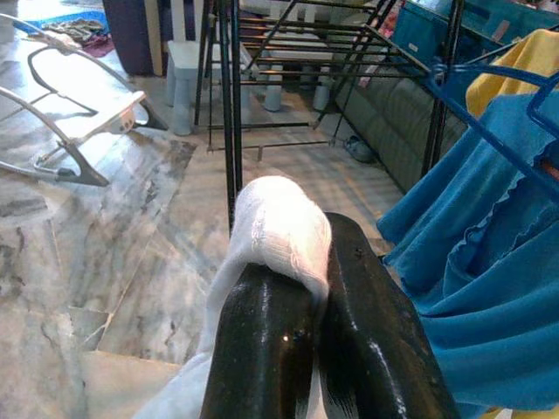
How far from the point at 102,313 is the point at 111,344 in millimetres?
84

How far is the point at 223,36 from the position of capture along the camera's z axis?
691 millimetres

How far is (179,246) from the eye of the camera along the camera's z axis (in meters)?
1.03

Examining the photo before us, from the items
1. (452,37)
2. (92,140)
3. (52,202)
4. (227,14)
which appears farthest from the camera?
(92,140)

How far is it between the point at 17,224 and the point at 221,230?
22.40 inches

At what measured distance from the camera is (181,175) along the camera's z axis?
124.8 centimetres

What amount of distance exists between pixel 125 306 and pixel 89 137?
522 millimetres

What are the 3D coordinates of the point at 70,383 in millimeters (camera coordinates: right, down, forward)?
(-449, 371, 746)

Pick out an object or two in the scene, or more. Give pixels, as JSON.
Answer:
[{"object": "white cloth", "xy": [279, 232]}]

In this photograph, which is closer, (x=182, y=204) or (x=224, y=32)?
(x=224, y=32)

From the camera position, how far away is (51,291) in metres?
0.88

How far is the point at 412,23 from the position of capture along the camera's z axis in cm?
111.0

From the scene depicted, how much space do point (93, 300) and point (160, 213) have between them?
32.8 cm

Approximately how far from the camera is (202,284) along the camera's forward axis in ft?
3.14

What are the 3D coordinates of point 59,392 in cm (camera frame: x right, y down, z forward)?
(-46.1, 38.2, 73.2)

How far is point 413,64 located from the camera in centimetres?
95.7

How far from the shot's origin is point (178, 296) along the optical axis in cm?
92.1

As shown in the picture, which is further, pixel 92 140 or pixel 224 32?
pixel 92 140
